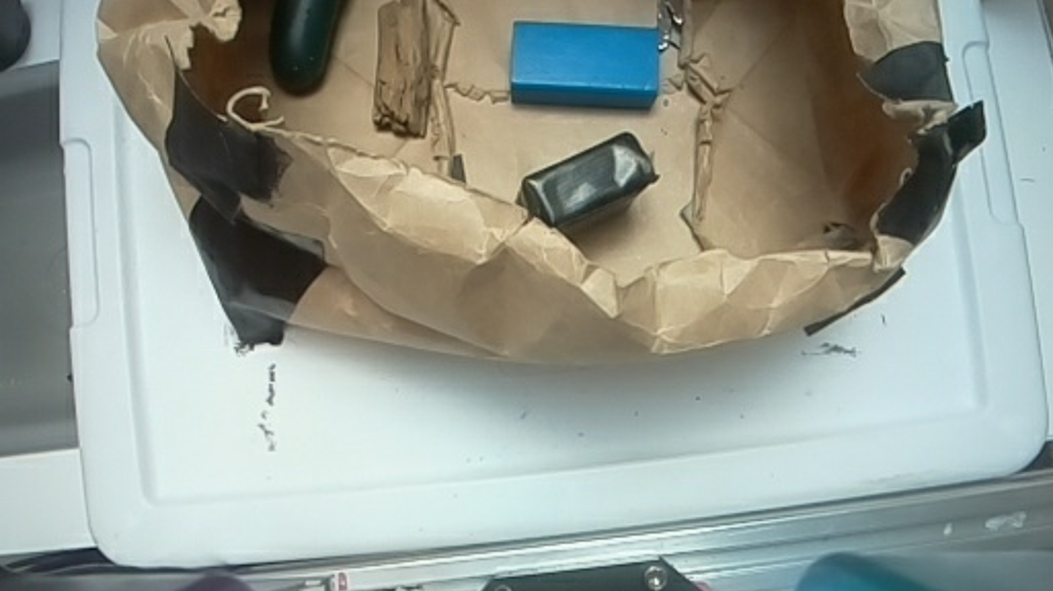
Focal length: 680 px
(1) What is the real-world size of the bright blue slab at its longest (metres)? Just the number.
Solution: 0.062
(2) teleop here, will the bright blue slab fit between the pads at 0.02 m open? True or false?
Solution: False
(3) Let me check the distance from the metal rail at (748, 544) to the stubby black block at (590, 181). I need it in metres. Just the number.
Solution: 0.163
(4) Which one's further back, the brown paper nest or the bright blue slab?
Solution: bright blue slab
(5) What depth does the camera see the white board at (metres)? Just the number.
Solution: 0.285
